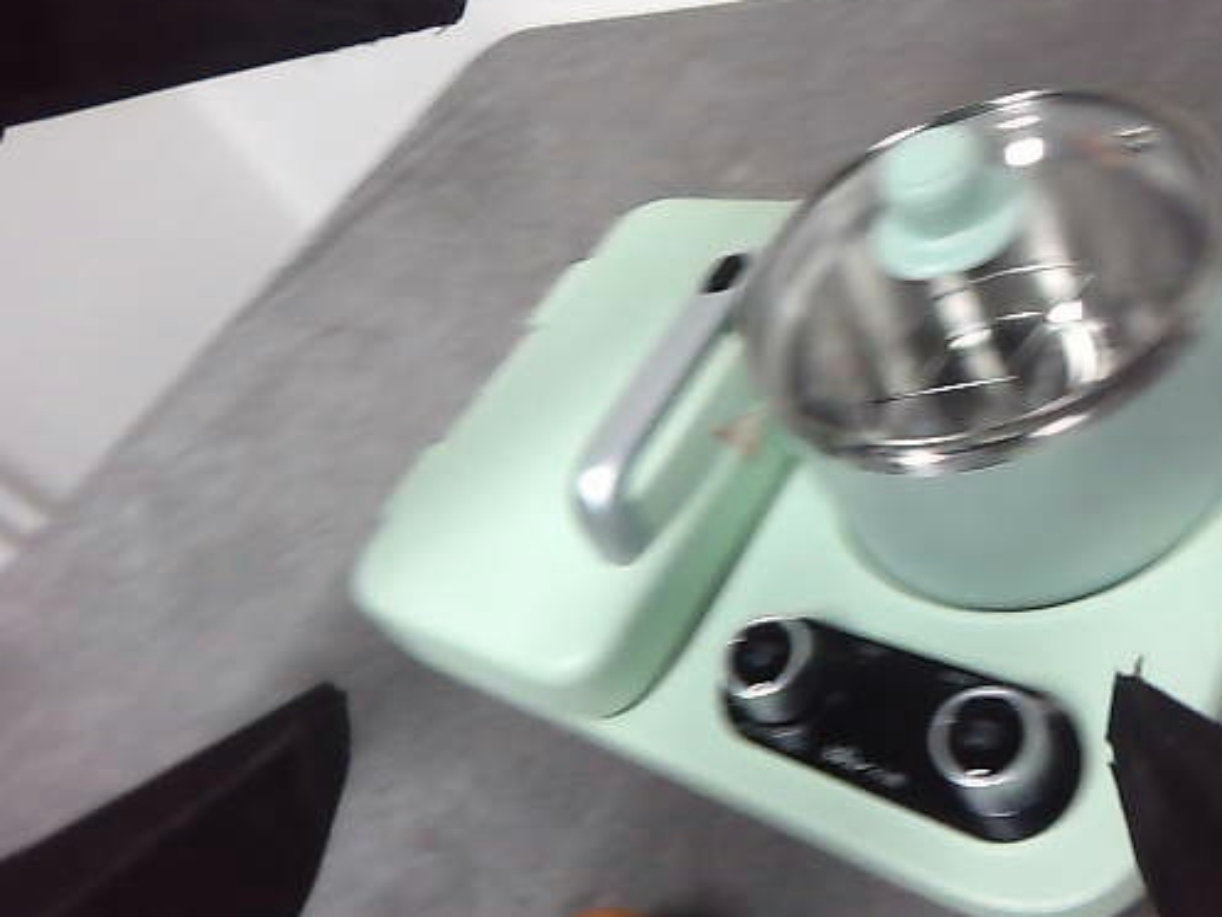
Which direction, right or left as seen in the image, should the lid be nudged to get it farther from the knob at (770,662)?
right

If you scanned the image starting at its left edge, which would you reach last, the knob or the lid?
the lid

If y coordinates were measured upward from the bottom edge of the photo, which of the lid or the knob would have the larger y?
the lid

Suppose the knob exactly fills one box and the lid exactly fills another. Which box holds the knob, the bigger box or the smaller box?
the smaller box

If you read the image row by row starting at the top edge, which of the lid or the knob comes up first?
the lid

